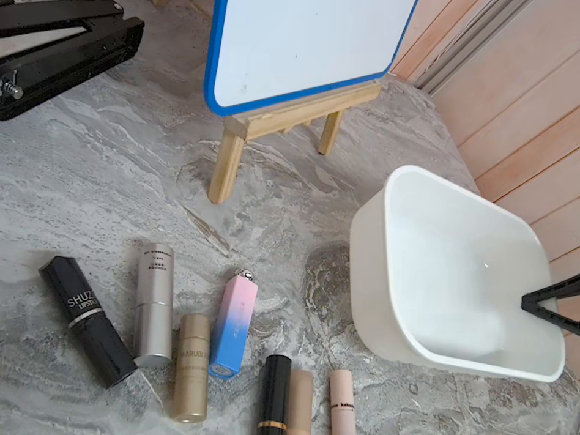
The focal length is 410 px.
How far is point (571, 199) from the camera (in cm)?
67.1
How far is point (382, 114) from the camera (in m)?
0.624
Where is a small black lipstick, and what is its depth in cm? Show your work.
Position in the image: (90, 324)
Opposite edges: (52, 260), (122, 379)
Span in pixels = sqrt((122 - 52)^2 + (379 - 260)^2) = 138 px
Physical span: about 7.5 cm
Depth = focal length * physical span / span in pixels = 410 * 7.5 / 138 = 22.3 cm
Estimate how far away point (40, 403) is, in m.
0.216
